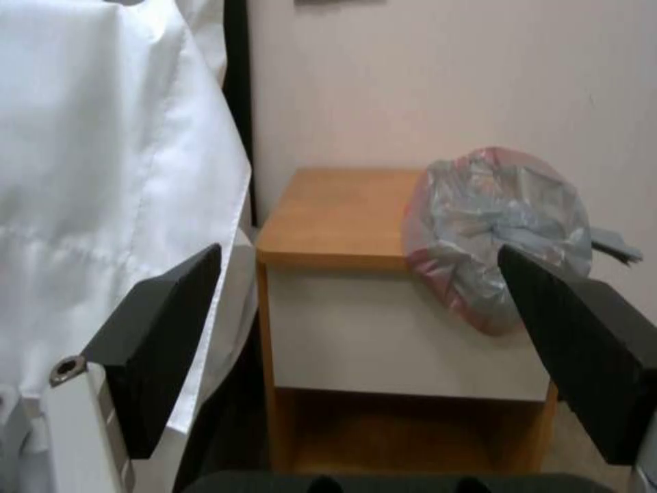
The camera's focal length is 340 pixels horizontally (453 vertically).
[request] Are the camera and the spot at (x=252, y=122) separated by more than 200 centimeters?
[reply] no
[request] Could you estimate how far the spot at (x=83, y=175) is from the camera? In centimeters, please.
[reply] 12.8 centimeters
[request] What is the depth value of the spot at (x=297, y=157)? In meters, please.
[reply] 0.708 meters
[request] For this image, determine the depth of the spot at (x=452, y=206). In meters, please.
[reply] 0.441 meters
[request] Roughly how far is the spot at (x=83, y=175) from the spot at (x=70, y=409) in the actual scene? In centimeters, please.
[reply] 9.0 centimeters
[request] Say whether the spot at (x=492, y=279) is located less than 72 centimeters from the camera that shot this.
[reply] yes
